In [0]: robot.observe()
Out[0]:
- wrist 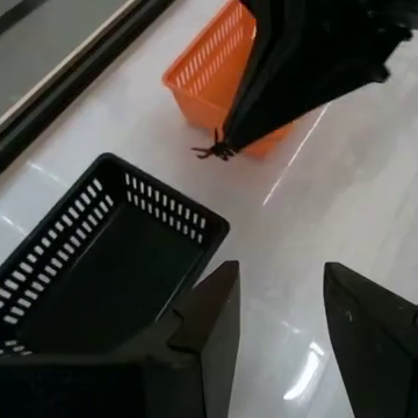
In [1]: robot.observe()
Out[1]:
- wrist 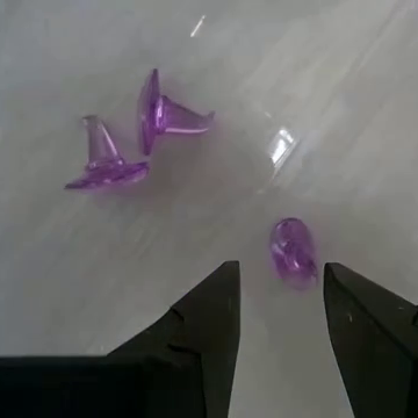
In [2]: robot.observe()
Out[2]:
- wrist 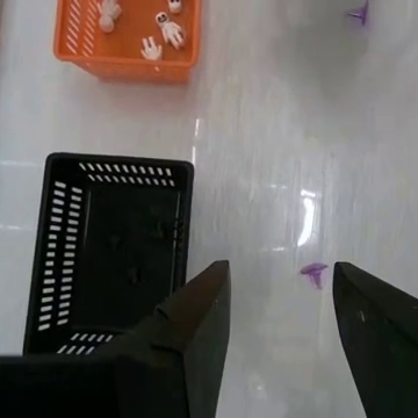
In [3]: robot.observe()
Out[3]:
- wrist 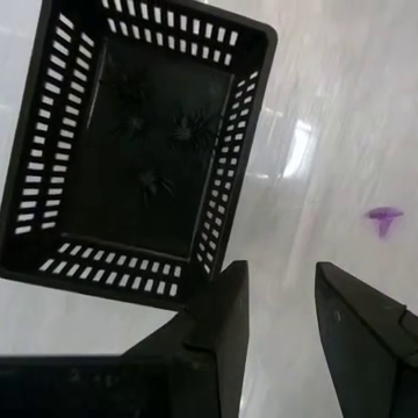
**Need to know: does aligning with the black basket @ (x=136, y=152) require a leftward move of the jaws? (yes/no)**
yes

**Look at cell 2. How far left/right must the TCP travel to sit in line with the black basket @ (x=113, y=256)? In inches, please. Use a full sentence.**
Taken left-right from the claw, the black basket @ (x=113, y=256) is located 5.1 inches to the left.

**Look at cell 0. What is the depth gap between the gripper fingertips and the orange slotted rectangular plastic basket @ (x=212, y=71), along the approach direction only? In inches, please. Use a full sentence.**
Looking down the gripper's axis, the fingertips are behind the orange slotted rectangular plastic basket @ (x=212, y=71) by 12.0 inches.

